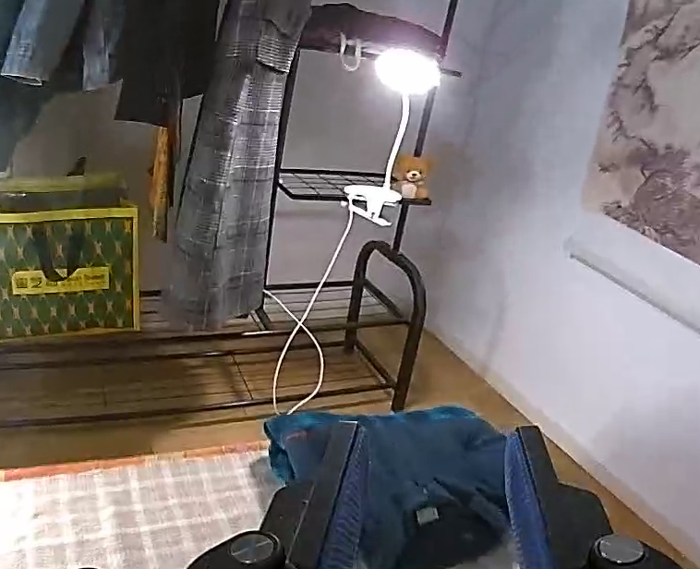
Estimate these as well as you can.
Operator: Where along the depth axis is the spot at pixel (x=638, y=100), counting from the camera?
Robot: That's 113.0 centimeters.
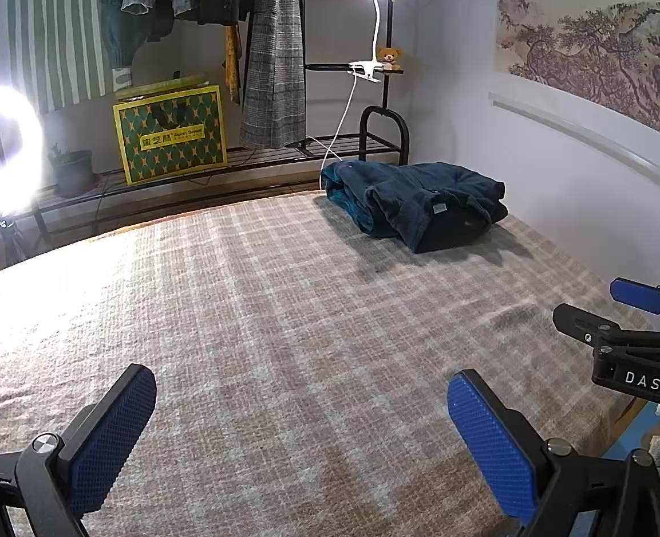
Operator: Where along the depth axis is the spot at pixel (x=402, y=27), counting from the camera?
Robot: That's 146.8 centimeters.
